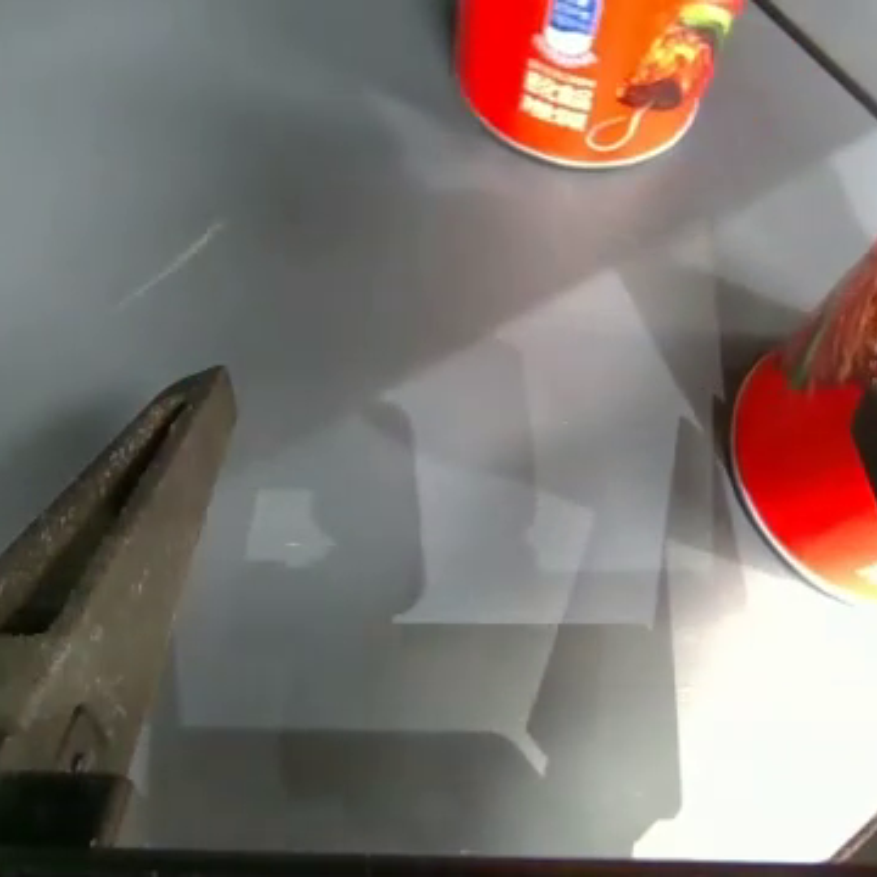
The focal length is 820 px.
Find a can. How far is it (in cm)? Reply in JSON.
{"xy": [585, 71], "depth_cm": 18.8}
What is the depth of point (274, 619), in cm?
16.1
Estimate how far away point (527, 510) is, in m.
0.176
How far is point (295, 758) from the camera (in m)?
0.151
